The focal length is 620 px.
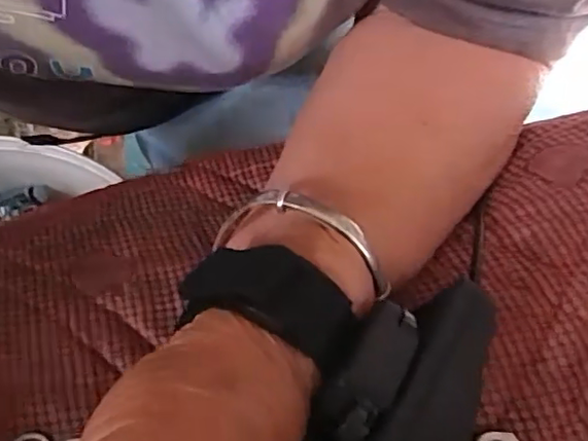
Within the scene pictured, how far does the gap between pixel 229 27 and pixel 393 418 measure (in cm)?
15.9

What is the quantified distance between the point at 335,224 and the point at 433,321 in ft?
0.14

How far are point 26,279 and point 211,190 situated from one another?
0.10 m

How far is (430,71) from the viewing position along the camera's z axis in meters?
0.25

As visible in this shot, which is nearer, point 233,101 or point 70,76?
point 70,76

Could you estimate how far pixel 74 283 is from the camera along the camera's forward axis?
23.1 centimetres

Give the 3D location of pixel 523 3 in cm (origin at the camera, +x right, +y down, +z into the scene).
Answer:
(8.3, -7.9, 25.3)

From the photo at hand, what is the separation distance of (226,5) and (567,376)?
0.582 ft

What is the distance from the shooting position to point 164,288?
0.760 feet

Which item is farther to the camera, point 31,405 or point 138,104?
point 138,104

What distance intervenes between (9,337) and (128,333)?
0.04 meters

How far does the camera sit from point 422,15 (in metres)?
0.27

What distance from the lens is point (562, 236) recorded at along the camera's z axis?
23.8 centimetres

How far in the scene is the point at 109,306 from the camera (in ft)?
0.73

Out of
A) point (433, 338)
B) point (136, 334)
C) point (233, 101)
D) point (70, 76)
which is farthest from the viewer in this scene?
point (233, 101)

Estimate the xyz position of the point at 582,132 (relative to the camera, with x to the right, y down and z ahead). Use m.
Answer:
(0.114, -0.034, 0.271)

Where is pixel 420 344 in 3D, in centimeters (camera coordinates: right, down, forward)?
(3.4, 3.5, 17.3)

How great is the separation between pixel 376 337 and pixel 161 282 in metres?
0.10

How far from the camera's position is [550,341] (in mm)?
219

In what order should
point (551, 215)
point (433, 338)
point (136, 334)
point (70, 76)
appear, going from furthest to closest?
point (70, 76) → point (551, 215) → point (136, 334) → point (433, 338)

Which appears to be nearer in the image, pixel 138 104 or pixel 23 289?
pixel 23 289

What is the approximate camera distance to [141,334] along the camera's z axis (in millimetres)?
218

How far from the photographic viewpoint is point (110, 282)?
0.23 meters
